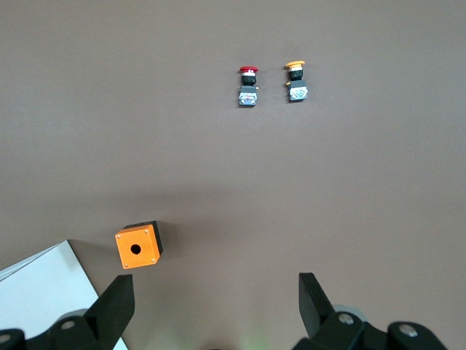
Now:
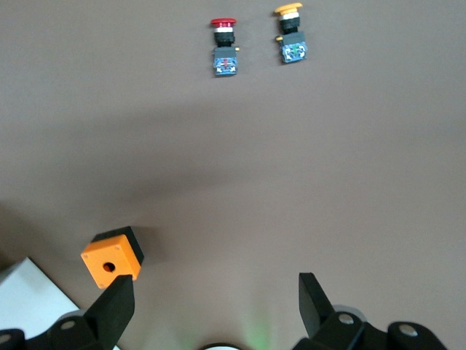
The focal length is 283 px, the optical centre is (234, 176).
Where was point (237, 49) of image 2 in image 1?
[257, 88]
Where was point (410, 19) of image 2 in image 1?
[383, 79]
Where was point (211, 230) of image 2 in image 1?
[222, 231]
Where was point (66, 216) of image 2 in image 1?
[106, 207]
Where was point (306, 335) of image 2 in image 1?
on the gripper
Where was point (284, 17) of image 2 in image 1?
[292, 69]
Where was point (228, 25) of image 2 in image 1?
[252, 71]
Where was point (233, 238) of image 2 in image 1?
[240, 240]
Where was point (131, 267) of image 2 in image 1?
[154, 251]
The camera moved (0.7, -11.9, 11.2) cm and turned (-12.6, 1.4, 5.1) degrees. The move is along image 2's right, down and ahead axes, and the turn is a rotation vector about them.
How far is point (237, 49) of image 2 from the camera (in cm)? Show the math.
In image 1: (257, 88)
Lens distortion: small
Corrected for the turn = (257, 88) rotated by (12.6, -1.4, -5.1) degrees = (240, 12)
Parallax in y = 12 - 49 = -37 px
Pixels from centre = 12 - 176 = -164 px
Depth = (focal length · move down - pixels from centre · move ahead) / parallax = (283 · (-11.9) - (-164) · 11.2) / (-37) = (-3367.7 - (-1836.8)) / (-37) = -1530.9 / (-37) = 41.4 cm
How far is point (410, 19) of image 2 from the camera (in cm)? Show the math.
In image 1: (383, 79)
Lens distortion: small
Corrected for the turn = (383, 79) rotated by (12.6, -1.4, -5.1) degrees = (378, -10)
Parallax in x = 378 - 410 = -32 px
Pixels from centre = 378 - 234 = 144 px
Depth = (focal length · move right - pixels from centre · move ahead) / parallax = (283 · 0.7 - 144 · 11.2) / (-32) = (198.1 - 1612.8) / (-32) = -1414.7 / (-32) = 44.2 cm
